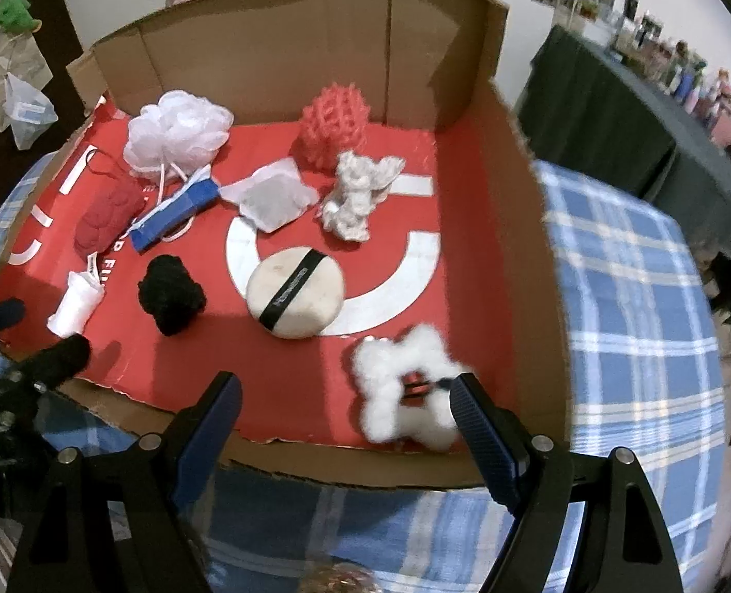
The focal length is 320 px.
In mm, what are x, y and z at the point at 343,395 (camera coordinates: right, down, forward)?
(-11, 50, 156)

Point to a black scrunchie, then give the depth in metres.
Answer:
(171, 293), 0.148 metres

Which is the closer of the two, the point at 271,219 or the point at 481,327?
the point at 481,327

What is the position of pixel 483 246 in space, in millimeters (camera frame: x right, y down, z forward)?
(69, -29, 177)

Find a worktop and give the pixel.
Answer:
[620,293]

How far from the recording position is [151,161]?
0.188m

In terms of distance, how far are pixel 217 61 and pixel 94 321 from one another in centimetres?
23.1

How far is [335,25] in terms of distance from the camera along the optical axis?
0.172m

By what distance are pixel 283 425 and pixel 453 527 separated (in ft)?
0.338

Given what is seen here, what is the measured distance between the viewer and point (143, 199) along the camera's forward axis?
0.671 ft

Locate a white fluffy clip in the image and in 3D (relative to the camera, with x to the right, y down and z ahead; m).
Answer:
(400, 388), at (0.017, 0.043, 0.144)

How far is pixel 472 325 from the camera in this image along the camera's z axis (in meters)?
0.166

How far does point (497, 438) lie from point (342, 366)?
3.94 inches

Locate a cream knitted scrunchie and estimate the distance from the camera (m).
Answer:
(359,195), 0.171 m

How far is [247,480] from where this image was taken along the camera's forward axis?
0.133 metres

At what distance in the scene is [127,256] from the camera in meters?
0.189

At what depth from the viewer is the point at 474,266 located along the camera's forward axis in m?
0.178

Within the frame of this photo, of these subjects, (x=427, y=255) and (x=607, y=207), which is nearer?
(x=427, y=255)

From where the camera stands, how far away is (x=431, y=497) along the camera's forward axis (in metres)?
0.132

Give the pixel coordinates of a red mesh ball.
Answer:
(333, 123)

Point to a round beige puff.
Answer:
[297, 291]

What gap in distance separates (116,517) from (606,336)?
0.341m

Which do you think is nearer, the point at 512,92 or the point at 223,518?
the point at 223,518
